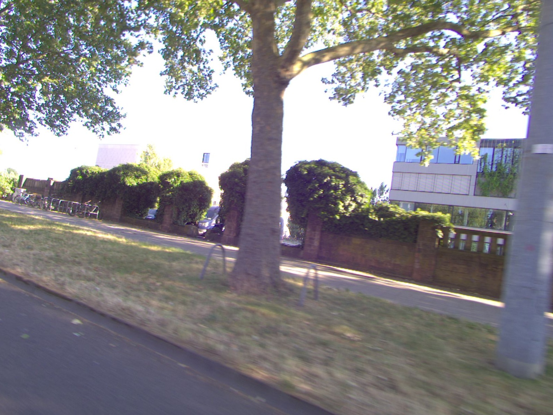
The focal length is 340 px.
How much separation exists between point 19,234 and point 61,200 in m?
19.2

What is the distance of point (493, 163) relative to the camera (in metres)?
42.9

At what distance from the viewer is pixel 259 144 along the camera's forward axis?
22.1ft

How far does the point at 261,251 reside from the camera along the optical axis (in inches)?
253

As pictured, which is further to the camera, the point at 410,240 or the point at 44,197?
the point at 44,197

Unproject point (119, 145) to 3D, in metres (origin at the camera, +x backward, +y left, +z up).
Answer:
(-73.92, 34.62, 13.02)

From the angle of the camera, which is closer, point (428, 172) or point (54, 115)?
point (54, 115)

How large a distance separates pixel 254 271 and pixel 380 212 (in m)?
9.63

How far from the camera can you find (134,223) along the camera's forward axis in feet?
70.5

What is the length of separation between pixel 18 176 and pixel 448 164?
1892 inches

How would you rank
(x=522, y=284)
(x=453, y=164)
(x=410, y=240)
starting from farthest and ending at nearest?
(x=453, y=164)
(x=410, y=240)
(x=522, y=284)

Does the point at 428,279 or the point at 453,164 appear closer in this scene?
the point at 428,279

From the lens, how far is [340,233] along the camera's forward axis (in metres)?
15.2

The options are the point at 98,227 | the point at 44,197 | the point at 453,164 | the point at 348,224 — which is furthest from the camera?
the point at 453,164

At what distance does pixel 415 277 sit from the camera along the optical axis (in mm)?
13456

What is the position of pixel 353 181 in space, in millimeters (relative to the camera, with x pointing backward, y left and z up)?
(-15259, -3404, 1115)

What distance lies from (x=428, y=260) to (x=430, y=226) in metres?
1.27

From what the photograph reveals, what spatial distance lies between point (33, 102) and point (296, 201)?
15.3m

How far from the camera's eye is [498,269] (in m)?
12.3

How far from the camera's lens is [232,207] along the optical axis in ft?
58.9

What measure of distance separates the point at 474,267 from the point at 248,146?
10314mm

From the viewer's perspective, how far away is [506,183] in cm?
4173

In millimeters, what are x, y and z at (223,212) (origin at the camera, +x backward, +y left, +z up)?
(-18597, 2934, -244)
